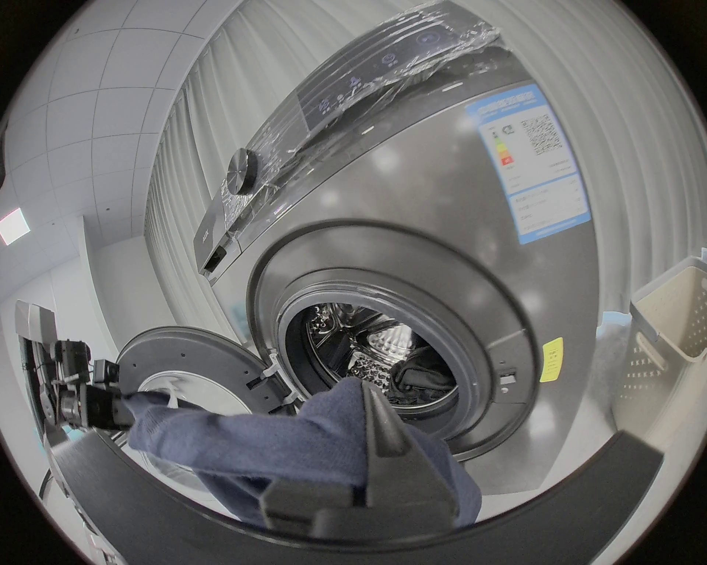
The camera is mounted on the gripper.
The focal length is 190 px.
**Question:** How far into the scene is the spot at pixel <298, 167>, counting from the camera?
1: 9.0 cm
2: 16.7 cm
**Answer:** 2: 16.7 cm

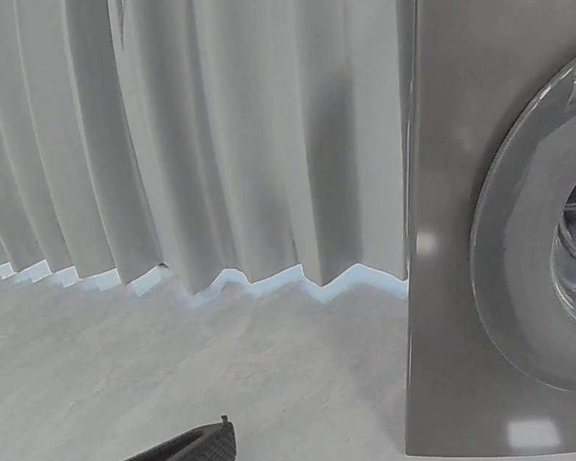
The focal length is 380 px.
**Question:** How far into the scene is the spot at pixel <483, 355>, counting from the camera?
1: 85.0 cm
2: 10.4 cm
3: 42.1 cm
4: 20.9 cm
**Answer:** 3: 42.1 cm

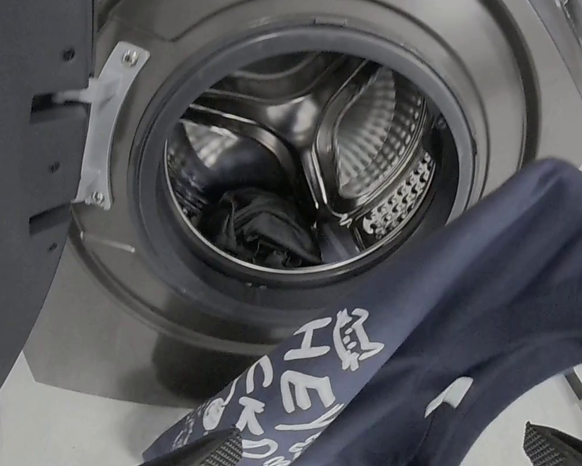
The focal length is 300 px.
**Question:** How far into the scene is the spot at pixel <151, 394>, counting from the camera?
1: 30.1 cm
2: 45.1 cm
**Answer:** 2: 45.1 cm

